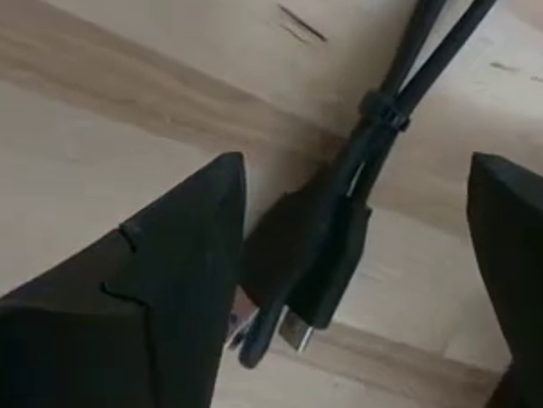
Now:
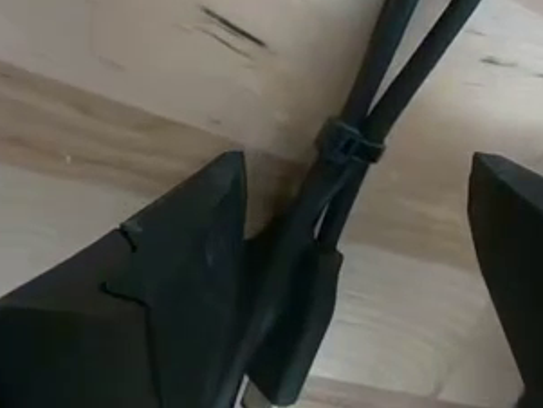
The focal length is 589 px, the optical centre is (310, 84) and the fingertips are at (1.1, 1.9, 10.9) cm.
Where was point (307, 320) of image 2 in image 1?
[339, 263]
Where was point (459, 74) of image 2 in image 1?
[471, 75]
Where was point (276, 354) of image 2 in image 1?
[314, 294]
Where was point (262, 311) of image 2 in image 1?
[302, 253]
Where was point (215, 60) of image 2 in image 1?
[287, 49]
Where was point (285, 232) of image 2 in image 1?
[322, 190]
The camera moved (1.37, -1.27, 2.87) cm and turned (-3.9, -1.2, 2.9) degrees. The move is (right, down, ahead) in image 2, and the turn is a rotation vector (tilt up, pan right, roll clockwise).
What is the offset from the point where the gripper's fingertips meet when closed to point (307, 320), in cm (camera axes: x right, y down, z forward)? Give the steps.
Same point in image 1: (339, 263)
Lens distortion: small
Corrected for the turn = (339, 263) rotated by (3.9, 1.2, -2.9) degrees = (359, 218)
Disparity in y = 218 − 320 = -102 px
Pixels from centre = 218 − 84 = 134 px
Depth = (focal length × move down − pixels from centre × move ahead) / disparity = (589 × (-1.27) − 134 × 2.87) / (-102) = (-748.03 − 384.58) / (-102) = -1132.61 / (-102) = 11.1 cm
Right of the camera = (x − centre x) × depth / focal length = (307 − 310) × 11.1 / 589 = -0.1 cm
Down from the camera = (y − centre y) × depth / focal length = (320 − 84) × 11.1 / 589 = 4.4 cm
Offset = (right, down, depth) − fingertips = (-0.1, 4.4, 11.1) − (1.1, 1.9, 10.9) = (-1.2, 2.5, 0.2) cm
Would closing now pinch that exact spot? no
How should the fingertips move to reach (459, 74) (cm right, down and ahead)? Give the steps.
Same point in image 1: (471, 75)
Lens distortion: small
Corrected for the turn = (471, 75) rotated by (3.9, 1.2, -2.9) degrees = (483, 26)
Disparity in y = 26 − 74 = -48 px
Pixels from centre = 26 − 84 = -58 px
Depth = (focal length × move down − pixels from centre × move ahead) / disparity = (589 × (-1.27) − (-58) × 2.87) / (-48) = (-748.03 − (-166.46)) / (-48) = -581.57 / (-48) = 12.1 cm
Right of the camera = (x − centre x) × depth / focal length = (459 − 310) × 12.1 / 589 = 3.1 cm
Down from the camera = (y − centre y) × depth / focal length = (74 − 84) × 12.1 / 589 = -0.2 cm
Offset = (right, down, depth) − fingertips = (3.1, -0.2, 12.1) − (1.1, 1.9, 10.9) = (2.0, -2.1, 1.2) cm
Would closing now pinch that exact spot? no
